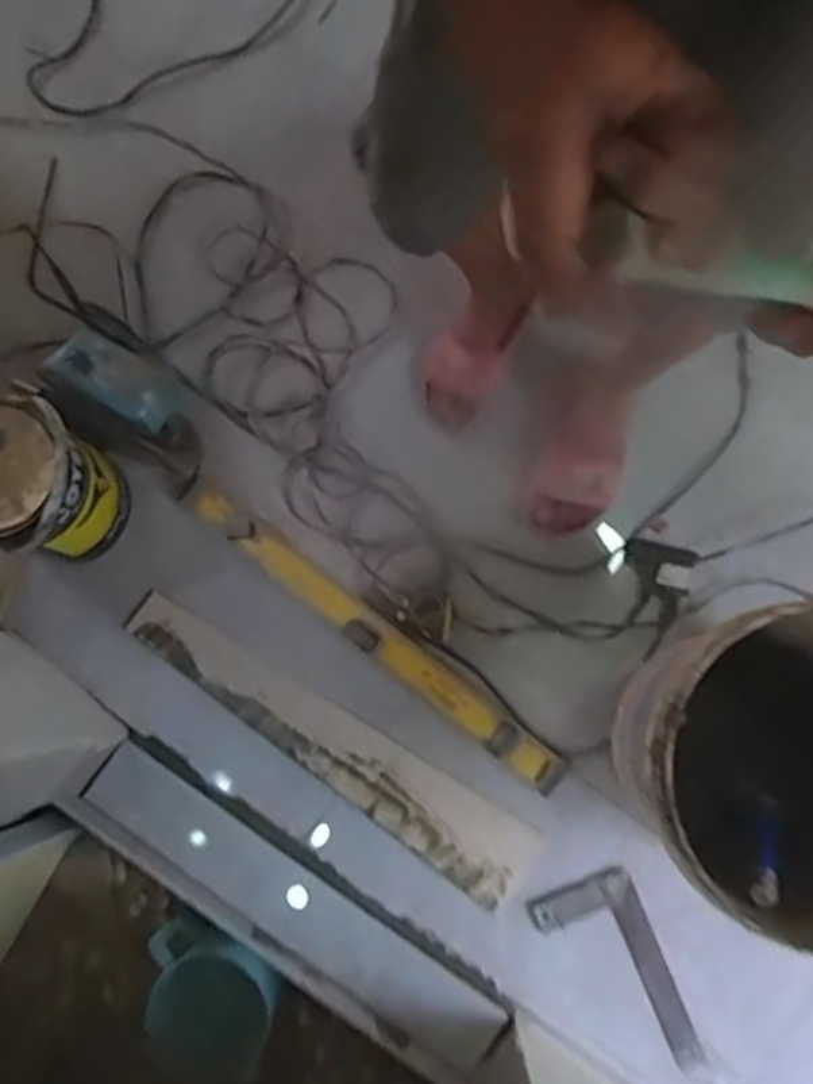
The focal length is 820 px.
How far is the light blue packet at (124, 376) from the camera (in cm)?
113.2
